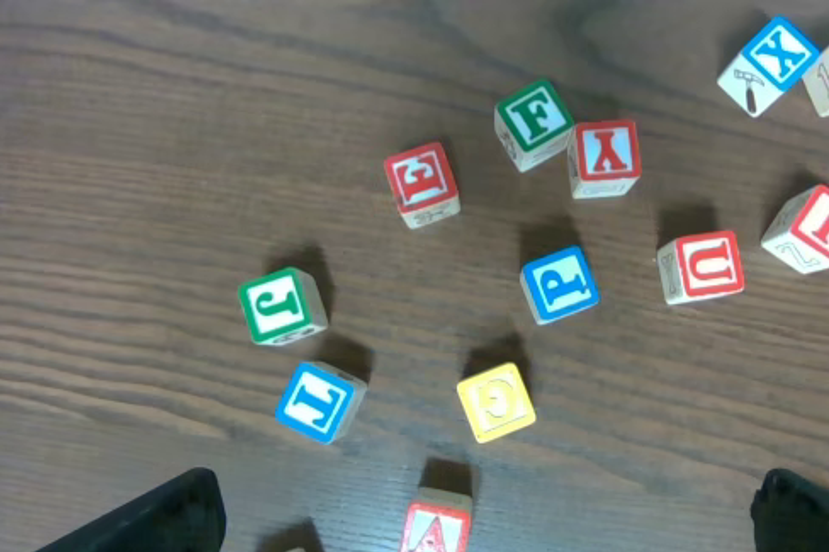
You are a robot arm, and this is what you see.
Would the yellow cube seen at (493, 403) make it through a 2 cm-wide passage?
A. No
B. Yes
A
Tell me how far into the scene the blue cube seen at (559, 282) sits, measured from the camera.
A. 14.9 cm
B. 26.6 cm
B
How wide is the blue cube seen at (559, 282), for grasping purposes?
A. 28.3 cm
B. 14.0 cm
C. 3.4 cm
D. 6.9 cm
C
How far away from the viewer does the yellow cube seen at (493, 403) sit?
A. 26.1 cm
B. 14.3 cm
A
